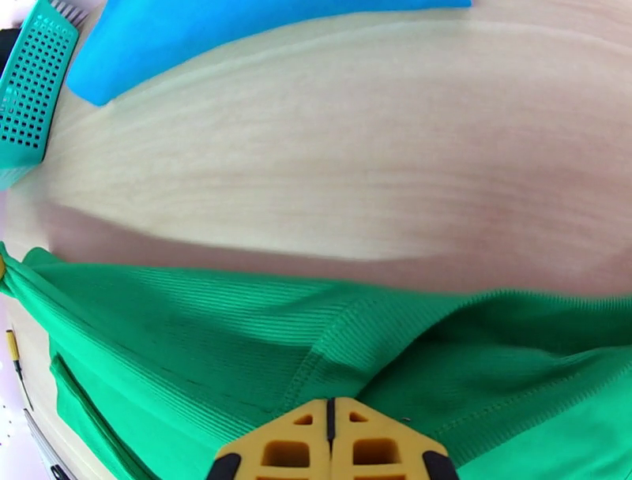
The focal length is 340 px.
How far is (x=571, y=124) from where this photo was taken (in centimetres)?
9.4

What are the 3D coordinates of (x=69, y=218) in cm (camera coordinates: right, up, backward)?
(-22.6, 2.6, -22.3)

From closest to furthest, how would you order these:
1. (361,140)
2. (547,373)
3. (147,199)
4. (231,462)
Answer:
1. (231,462)
2. (547,373)
3. (361,140)
4. (147,199)

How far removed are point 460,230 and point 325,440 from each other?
84 millimetres

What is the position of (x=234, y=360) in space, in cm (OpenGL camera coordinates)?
(-3.7, -4.4, -12.3)

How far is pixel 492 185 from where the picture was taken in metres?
0.109

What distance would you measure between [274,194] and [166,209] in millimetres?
72

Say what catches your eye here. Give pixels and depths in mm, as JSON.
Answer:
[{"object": "green fabric", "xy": [276, 339], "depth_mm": 123}]

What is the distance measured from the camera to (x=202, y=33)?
0.128m

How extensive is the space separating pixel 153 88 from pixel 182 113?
4.6 centimetres

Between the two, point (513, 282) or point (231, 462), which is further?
point (513, 282)

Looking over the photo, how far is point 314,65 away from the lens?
13.5 centimetres

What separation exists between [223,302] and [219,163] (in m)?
0.067

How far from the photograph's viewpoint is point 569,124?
3.73 inches

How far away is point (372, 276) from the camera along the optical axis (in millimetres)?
126

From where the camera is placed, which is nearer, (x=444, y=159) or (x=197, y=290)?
(x=444, y=159)

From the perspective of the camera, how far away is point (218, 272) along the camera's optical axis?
0.146 metres

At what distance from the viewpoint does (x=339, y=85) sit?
0.130 meters
